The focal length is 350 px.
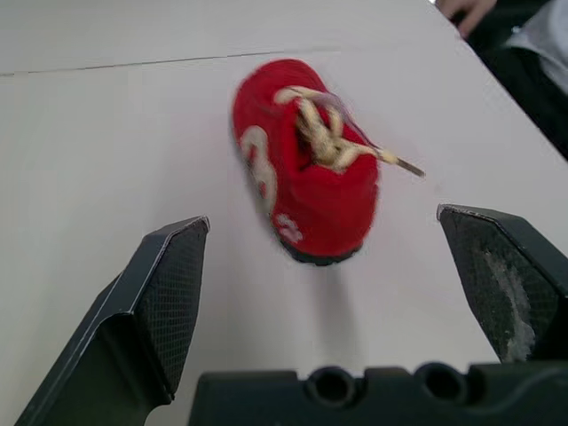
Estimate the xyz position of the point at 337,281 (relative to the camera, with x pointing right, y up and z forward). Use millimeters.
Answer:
(29, -38, 190)

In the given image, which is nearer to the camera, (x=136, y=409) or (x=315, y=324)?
(x=136, y=409)

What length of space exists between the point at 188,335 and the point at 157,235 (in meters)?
0.024

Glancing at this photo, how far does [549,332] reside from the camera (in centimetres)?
6.0

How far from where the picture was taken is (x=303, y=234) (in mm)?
178

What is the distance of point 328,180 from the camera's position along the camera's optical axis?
0.505 feet

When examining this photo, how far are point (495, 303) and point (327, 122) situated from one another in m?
0.120

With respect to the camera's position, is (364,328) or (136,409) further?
(364,328)

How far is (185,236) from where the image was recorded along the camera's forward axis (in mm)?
86

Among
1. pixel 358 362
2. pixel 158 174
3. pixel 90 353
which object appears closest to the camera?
pixel 90 353

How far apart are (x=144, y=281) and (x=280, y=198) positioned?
0.115 metres

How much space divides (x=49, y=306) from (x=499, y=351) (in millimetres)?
194

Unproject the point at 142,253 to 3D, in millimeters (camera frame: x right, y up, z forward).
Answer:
(-29, -9, 71)

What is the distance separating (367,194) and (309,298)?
0.206 ft

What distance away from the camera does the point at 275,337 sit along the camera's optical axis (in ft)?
0.563

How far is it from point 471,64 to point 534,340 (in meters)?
0.343

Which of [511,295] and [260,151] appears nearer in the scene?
[511,295]

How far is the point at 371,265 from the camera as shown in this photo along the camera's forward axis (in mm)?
195

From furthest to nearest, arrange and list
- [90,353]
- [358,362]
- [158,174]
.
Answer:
[158,174] > [358,362] > [90,353]

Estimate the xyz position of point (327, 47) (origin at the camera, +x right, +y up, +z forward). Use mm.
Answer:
(41, 157, 331)

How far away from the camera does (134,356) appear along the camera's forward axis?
2.49 inches

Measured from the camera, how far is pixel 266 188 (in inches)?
7.31

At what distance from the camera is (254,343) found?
16.9 cm
